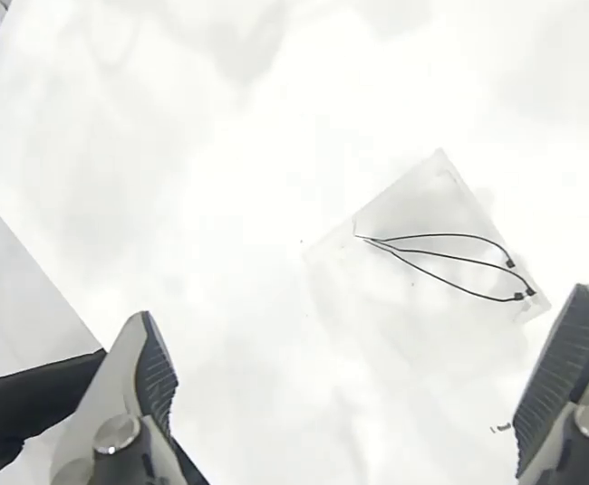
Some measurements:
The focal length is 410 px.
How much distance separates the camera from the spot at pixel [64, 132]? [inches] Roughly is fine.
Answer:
It's about 14 in away.
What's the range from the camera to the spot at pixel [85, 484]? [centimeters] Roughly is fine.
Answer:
It's roughly 8 cm from the lens.
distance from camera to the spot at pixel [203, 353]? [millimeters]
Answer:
The camera is 314 mm from the spot at pixel [203, 353].
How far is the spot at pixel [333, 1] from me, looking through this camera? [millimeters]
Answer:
The camera is 261 mm from the spot at pixel [333, 1].
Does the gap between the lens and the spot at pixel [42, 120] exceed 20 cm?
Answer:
yes
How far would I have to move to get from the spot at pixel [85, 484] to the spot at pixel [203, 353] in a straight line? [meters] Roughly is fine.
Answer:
Approximately 0.24 m.
